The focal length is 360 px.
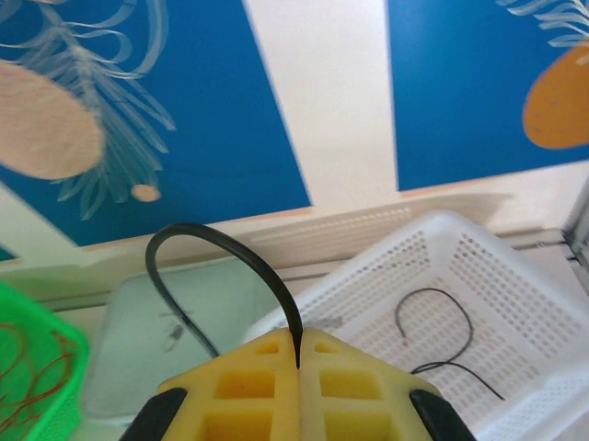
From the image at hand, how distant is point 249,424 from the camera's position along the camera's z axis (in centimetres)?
6.0

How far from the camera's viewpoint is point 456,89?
0.393 metres

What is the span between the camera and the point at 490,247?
1.495 feet

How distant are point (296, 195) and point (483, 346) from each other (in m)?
0.322

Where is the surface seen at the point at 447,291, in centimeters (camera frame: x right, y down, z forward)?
(22.8, 10.5, 52.9)

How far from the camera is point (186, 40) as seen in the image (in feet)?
1.164

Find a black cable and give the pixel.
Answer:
[199,230]

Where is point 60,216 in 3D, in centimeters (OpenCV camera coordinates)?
(-36.3, -0.6, 56.0)

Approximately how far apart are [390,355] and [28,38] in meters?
0.555

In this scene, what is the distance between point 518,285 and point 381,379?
45.3cm

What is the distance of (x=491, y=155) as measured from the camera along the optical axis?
0.464 m

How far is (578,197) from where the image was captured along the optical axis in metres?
0.521

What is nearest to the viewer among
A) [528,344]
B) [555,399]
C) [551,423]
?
[551,423]

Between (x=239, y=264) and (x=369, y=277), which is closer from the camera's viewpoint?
(x=369, y=277)

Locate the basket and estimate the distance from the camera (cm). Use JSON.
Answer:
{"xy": [515, 267], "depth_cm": 43.2}

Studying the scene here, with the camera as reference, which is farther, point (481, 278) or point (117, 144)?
point (481, 278)

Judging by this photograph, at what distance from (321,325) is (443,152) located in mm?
286

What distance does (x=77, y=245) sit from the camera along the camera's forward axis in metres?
0.618

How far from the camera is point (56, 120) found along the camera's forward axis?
425 mm
